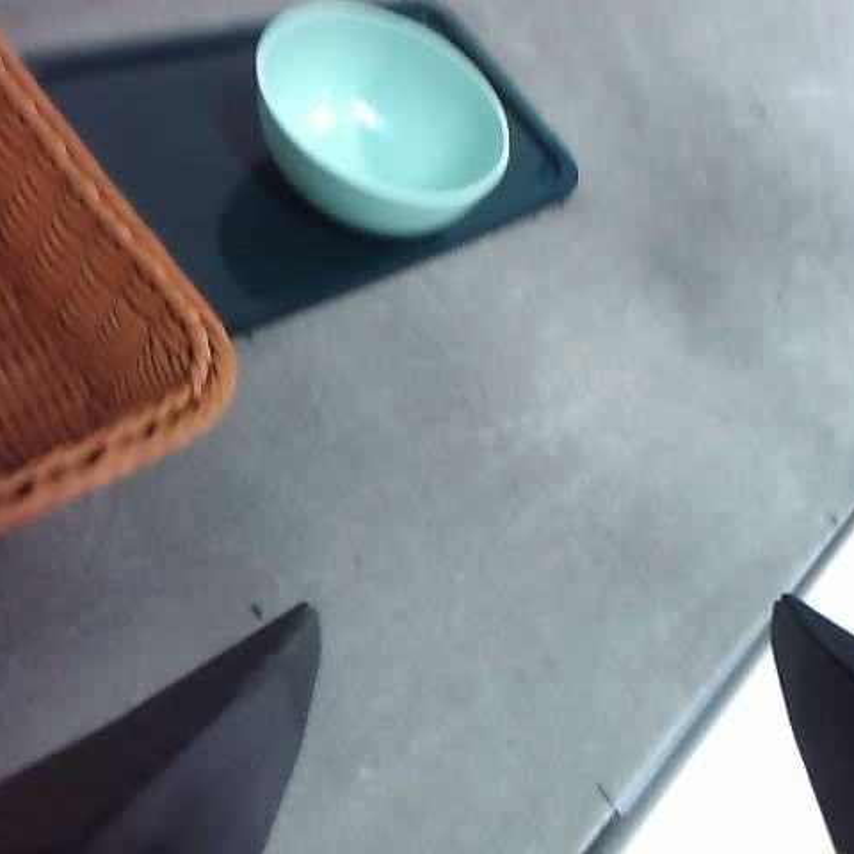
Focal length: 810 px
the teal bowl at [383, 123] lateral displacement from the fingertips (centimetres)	left 9.0
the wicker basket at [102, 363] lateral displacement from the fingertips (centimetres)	left 16.7
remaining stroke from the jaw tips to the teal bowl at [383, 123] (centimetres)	36.0
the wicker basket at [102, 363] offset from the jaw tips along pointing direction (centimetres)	18.7
